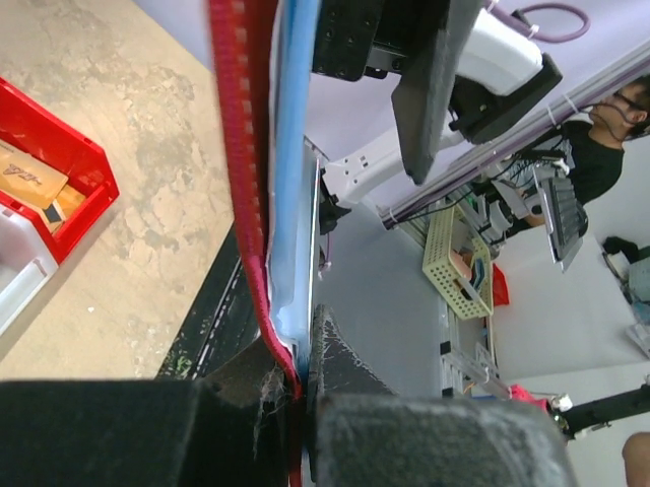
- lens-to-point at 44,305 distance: 39.5 centimetres.
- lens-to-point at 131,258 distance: 48.4 centimetres.
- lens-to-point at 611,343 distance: 251.3 centimetres.
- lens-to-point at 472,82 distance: 45.8 centimetres.
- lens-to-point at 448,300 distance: 101.3 centimetres.
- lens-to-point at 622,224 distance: 281.1 centimetres.
